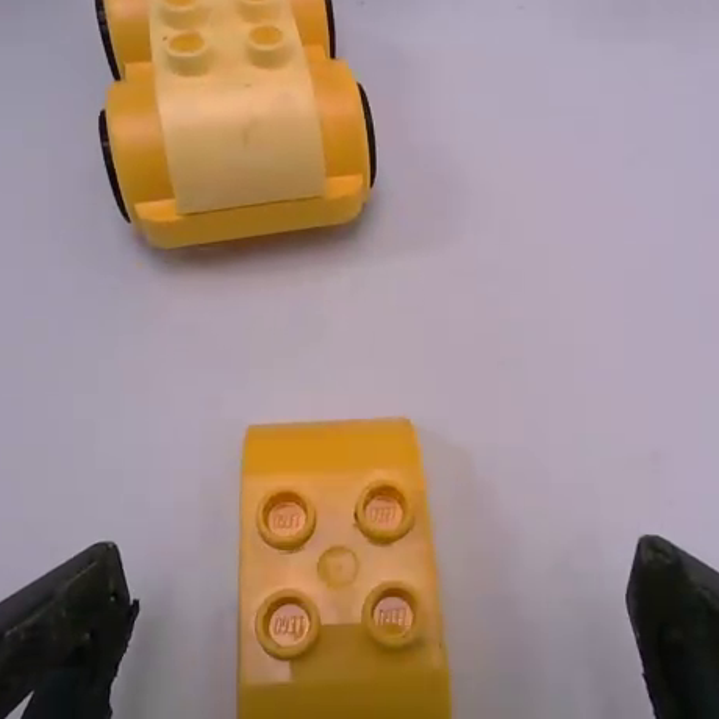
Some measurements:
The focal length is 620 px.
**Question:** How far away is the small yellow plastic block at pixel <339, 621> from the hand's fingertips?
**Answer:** 0.9 centimetres

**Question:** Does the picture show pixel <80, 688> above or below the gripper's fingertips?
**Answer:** below

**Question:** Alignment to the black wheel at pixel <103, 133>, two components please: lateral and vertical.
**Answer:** 6.0 centimetres to the left, 5.7 centimetres up

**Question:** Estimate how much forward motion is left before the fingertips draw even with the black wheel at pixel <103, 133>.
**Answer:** 7.0 centimetres

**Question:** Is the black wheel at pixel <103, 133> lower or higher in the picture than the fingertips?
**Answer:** higher

